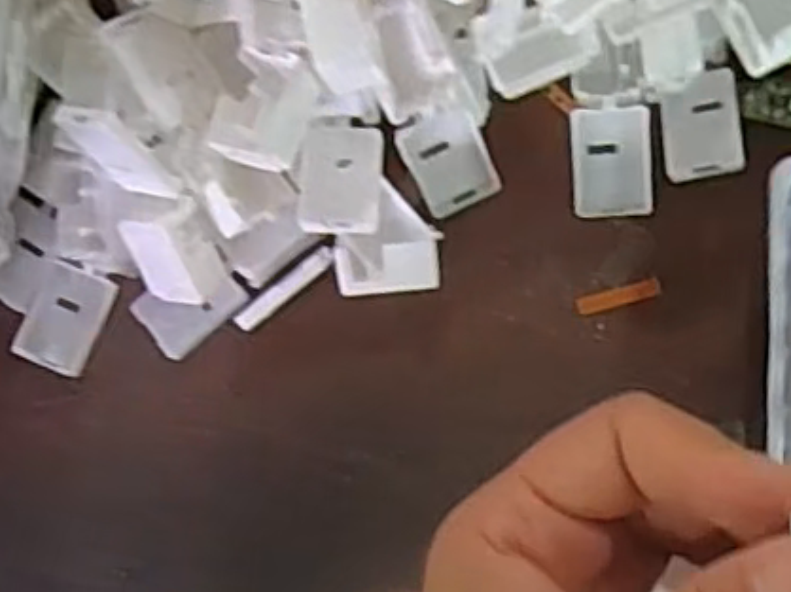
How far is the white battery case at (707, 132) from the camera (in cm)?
27.0
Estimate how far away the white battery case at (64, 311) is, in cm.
27.9
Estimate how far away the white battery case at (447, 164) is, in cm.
27.3
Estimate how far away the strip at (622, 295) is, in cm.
27.7
